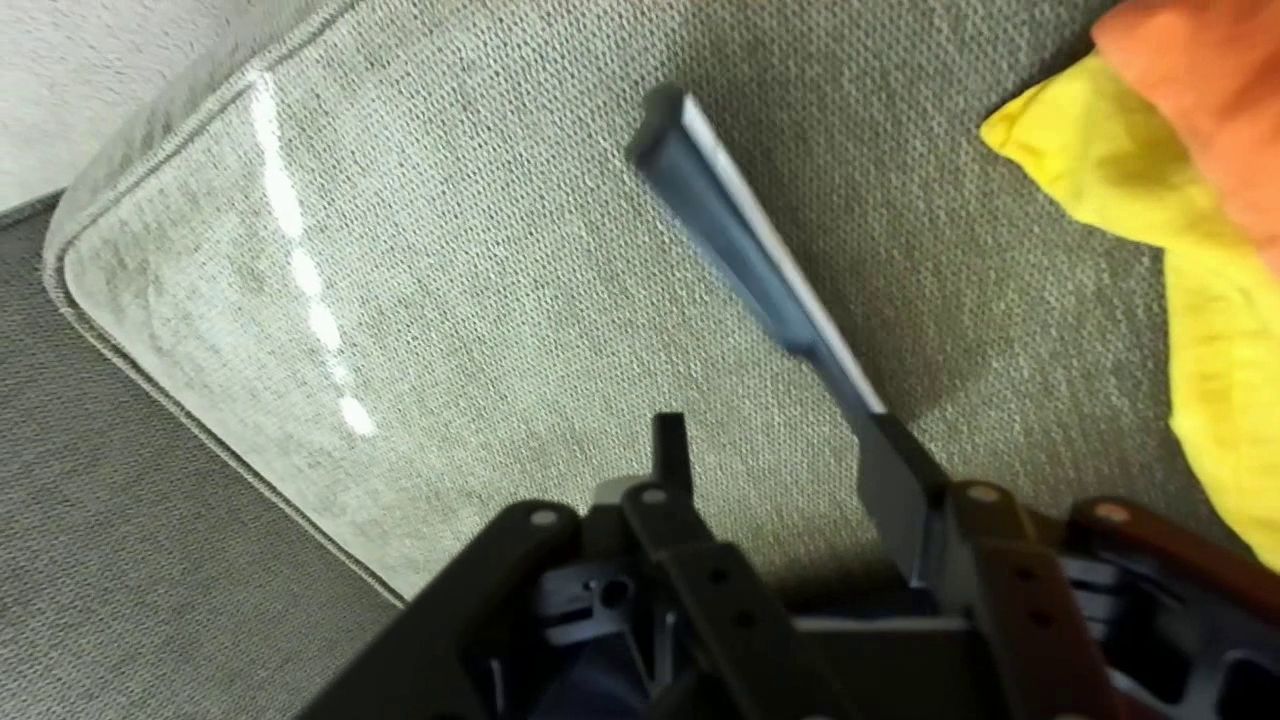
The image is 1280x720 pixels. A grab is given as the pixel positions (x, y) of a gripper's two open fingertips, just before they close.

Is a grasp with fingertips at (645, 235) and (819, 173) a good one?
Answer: Yes

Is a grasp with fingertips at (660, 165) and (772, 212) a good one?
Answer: No

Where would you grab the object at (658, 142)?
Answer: [[720, 296], [830, 240]]

